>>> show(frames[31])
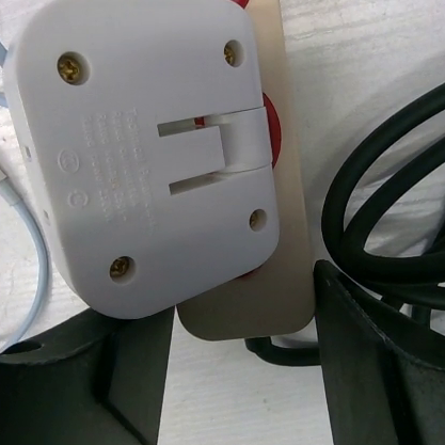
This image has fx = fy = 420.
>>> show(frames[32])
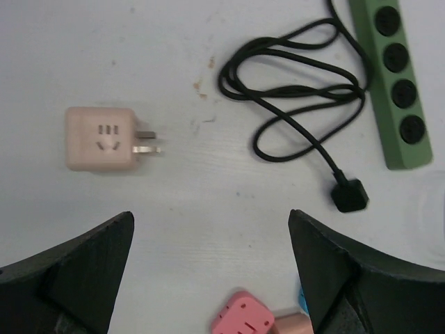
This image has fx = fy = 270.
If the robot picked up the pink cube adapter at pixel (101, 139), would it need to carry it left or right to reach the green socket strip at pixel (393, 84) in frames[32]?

right

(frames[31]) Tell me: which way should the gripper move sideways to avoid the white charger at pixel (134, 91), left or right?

right

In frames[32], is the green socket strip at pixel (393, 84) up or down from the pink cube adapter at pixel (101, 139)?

up

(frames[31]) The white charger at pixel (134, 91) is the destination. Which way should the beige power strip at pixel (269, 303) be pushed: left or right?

left

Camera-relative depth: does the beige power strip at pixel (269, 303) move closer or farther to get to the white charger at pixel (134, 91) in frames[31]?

closer

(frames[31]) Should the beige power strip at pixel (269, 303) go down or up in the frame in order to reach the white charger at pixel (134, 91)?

up

